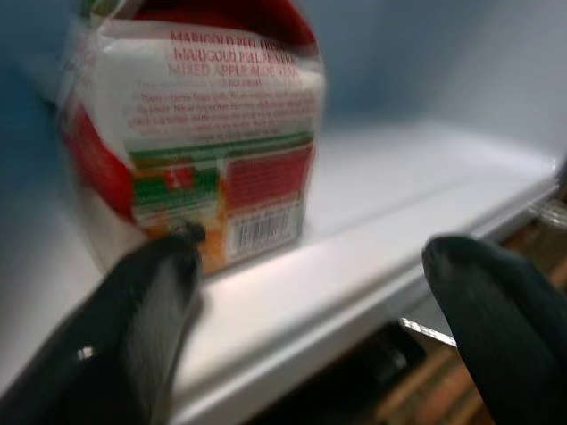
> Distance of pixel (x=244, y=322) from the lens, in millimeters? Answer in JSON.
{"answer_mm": 109}
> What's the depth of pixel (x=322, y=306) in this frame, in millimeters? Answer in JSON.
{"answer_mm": 121}
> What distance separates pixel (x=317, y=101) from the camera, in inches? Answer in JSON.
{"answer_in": 4.6}
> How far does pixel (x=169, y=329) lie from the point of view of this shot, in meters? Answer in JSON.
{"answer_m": 0.080}
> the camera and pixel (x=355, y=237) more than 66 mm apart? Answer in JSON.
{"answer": true}
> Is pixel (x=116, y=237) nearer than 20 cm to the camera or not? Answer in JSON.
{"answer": true}
